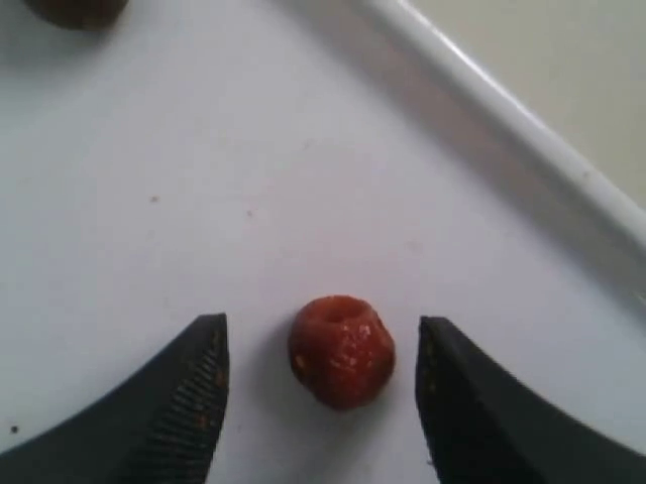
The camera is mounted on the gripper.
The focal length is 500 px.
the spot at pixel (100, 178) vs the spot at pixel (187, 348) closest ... The spot at pixel (187, 348).
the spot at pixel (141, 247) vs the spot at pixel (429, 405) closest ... The spot at pixel (429, 405).
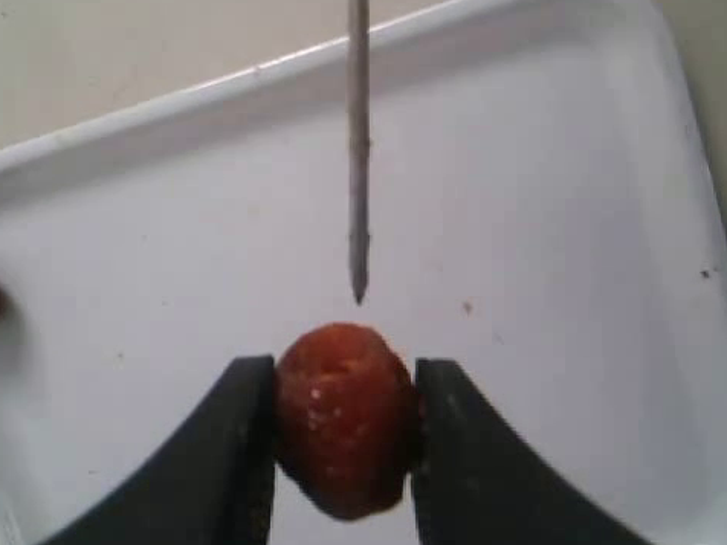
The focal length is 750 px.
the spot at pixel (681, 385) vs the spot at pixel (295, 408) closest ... The spot at pixel (295, 408).
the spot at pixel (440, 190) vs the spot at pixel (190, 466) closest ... The spot at pixel (190, 466).
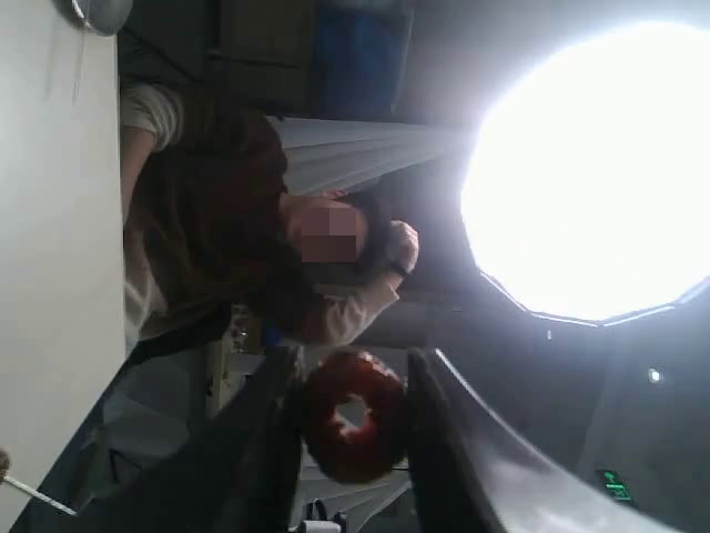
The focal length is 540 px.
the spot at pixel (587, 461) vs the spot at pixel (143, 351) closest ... The spot at pixel (143, 351).
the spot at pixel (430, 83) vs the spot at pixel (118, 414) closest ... The spot at pixel (118, 414).
